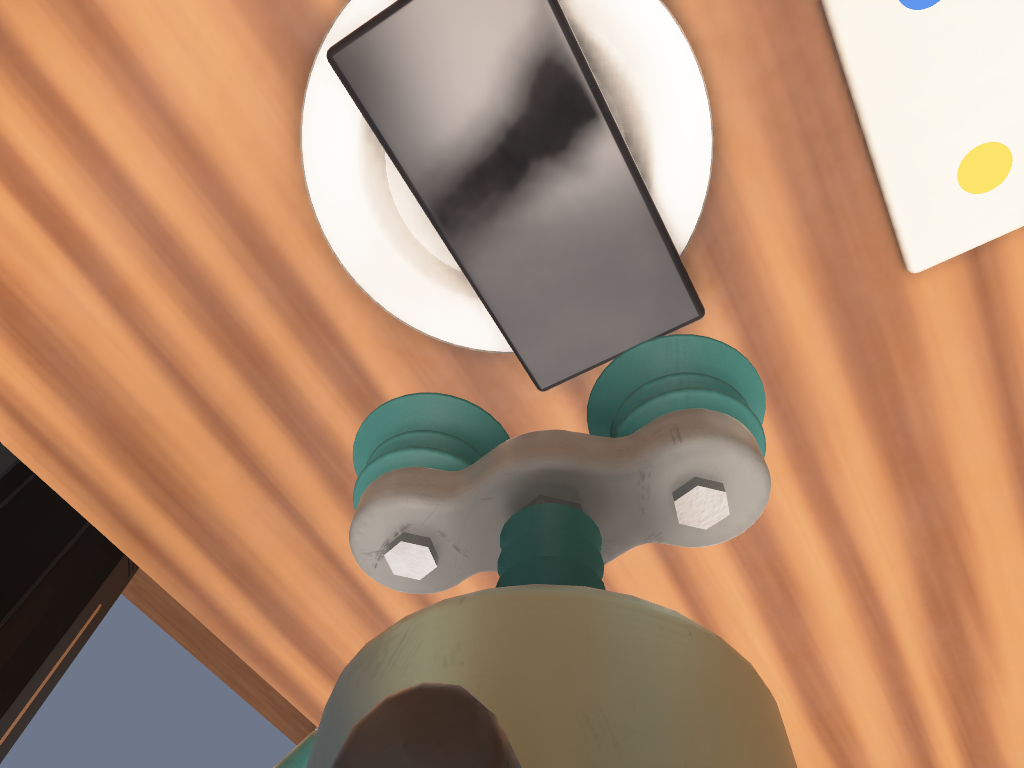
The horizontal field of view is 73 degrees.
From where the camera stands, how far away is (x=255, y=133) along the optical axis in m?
0.311

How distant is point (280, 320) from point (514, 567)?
29.4 cm

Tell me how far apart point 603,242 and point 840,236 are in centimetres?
11.5

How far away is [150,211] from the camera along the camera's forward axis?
33.2 cm

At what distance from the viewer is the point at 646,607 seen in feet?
0.217

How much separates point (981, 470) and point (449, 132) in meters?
0.340

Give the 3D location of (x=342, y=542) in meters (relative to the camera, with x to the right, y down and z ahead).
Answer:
(-0.107, 0.100, 0.434)

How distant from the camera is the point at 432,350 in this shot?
1.187 ft

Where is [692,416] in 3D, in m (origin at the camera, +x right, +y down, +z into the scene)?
(0.028, 0.005, 0.107)

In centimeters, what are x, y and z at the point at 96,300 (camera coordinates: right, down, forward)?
(-21.6, -4.3, 35.7)

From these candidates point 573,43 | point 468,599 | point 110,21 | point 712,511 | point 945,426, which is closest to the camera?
point 468,599

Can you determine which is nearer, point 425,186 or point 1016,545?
point 425,186

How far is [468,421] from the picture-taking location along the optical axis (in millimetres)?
129

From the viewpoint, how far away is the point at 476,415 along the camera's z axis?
5.11 inches

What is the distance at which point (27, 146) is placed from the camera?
1.046ft

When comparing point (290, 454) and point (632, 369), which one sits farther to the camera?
point (290, 454)

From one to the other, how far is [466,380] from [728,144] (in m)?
0.172

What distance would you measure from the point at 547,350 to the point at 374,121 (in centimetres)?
12.8

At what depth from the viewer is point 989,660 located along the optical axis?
458 mm

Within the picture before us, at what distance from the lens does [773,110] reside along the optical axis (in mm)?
295

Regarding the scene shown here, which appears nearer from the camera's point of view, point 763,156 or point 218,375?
point 763,156

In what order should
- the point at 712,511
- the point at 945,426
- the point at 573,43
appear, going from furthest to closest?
the point at 945,426, the point at 573,43, the point at 712,511

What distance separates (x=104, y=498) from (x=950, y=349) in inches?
19.24
